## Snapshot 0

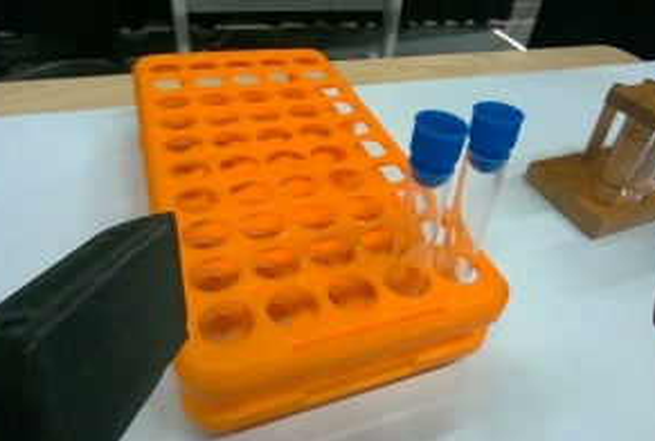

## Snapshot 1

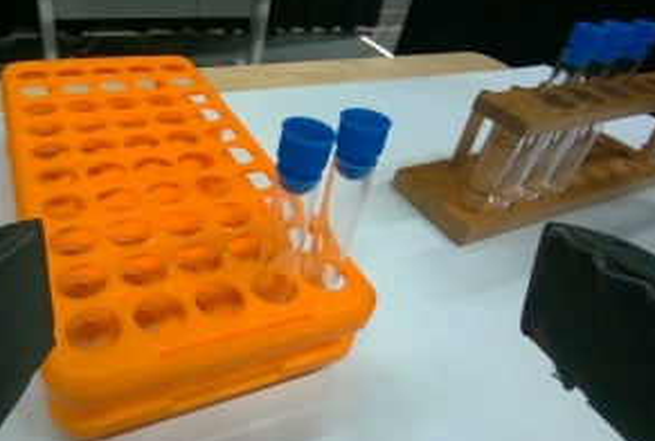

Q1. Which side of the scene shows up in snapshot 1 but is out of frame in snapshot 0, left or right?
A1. right

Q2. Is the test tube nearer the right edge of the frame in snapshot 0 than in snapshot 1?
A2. yes

